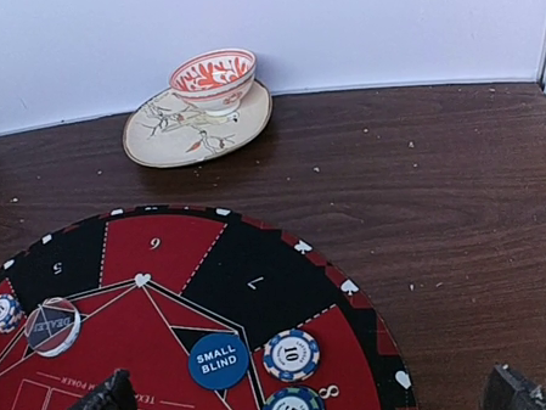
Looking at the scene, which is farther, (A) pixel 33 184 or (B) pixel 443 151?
(A) pixel 33 184

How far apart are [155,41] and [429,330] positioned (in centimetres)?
50.2

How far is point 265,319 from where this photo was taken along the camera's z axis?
1.067 ft

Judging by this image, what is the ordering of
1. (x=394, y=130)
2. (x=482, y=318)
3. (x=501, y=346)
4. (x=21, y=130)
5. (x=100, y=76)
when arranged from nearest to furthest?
1. (x=501, y=346)
2. (x=482, y=318)
3. (x=394, y=130)
4. (x=100, y=76)
5. (x=21, y=130)

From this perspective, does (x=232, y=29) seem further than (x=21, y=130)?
No

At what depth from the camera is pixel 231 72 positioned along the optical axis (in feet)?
1.783

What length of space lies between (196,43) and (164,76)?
0.074m

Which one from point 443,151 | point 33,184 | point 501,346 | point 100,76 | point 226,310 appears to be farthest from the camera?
point 100,76

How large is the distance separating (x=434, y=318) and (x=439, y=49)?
38.7cm

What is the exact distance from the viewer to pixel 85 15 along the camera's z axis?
51.0cm

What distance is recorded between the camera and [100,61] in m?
0.563

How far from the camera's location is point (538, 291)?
293mm

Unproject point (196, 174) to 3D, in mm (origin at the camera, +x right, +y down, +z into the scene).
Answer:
(-88, -34, 470)

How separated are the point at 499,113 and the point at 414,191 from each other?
0.190 m

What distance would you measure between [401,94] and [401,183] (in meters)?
0.174

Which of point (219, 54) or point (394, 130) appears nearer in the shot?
point (394, 130)

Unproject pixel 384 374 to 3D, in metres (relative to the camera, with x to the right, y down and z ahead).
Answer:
(0.079, 0.124, 0.275)

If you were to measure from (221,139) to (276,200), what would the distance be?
0.399ft

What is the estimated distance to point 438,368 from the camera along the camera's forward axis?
27.1cm

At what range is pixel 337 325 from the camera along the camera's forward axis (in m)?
0.310

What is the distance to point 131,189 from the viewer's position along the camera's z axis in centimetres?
47.1

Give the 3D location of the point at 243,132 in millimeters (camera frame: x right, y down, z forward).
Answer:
(-36, -88, 492)

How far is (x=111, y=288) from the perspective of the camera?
370mm
